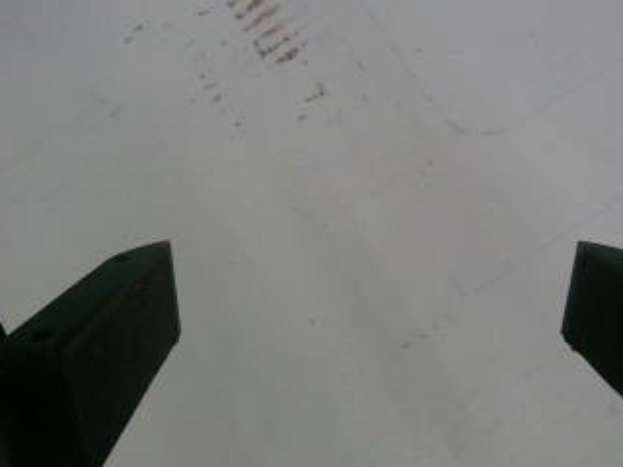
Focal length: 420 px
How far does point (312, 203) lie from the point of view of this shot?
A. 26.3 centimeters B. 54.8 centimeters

A

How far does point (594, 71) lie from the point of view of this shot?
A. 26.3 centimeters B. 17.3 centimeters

A

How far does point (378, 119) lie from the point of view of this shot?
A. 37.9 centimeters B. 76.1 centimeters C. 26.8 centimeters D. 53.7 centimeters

C

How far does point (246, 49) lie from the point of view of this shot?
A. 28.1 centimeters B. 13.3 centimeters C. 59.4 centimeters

A

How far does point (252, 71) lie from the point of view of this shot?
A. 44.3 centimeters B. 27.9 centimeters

B

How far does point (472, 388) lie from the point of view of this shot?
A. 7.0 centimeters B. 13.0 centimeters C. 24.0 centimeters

C

